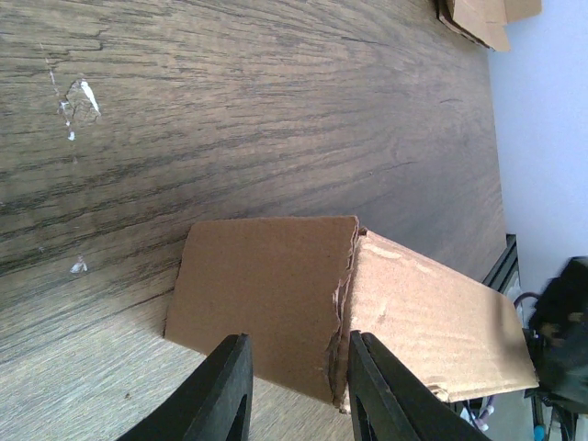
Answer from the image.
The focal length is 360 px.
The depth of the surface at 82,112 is 13.2 centimetres.
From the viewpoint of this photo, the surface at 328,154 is 24.4 centimetres away.
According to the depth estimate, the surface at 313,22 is 23.7 centimetres from the camera.
